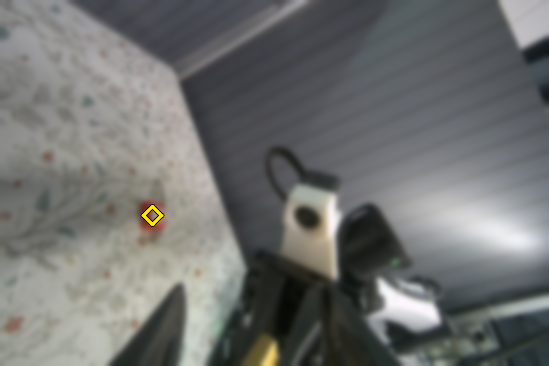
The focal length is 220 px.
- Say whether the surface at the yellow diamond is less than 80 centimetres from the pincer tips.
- Yes.
